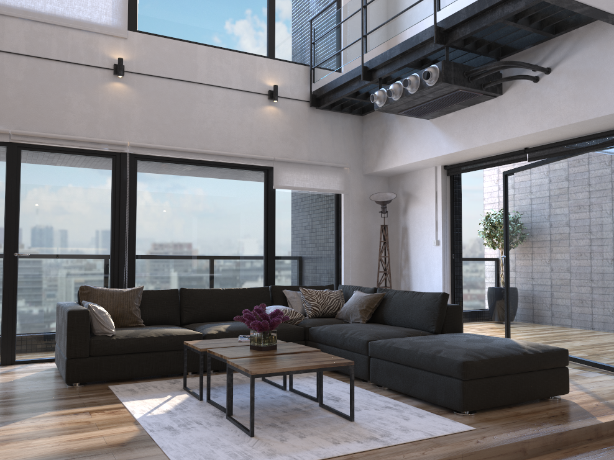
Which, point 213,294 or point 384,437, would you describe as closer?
point 384,437

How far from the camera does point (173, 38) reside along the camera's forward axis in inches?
233

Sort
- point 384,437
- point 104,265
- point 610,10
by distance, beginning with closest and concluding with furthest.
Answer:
point 384,437 < point 610,10 < point 104,265

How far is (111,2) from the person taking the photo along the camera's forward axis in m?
5.57

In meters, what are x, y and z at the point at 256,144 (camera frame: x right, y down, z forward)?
(-0.57, -0.97, 6.27)

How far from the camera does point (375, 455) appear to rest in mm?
2666

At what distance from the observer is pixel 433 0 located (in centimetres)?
478

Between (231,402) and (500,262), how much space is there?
728 cm

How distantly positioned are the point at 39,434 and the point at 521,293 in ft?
16.6

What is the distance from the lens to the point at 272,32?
6.50 metres

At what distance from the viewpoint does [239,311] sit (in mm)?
5469

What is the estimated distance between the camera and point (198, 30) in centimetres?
608

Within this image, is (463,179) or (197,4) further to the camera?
(463,179)

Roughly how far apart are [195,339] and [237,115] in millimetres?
2727

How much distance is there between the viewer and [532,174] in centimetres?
603

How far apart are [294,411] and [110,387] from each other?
5.07 feet

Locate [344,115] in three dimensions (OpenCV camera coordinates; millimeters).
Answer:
(468, -1428, 6864)

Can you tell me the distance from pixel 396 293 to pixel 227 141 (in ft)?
8.25

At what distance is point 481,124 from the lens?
5227mm

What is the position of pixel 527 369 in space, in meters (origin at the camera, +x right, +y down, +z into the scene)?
(1.44, 0.92, 3.59)

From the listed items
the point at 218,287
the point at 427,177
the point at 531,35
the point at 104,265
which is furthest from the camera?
the point at 427,177

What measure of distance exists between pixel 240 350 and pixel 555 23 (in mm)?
3601
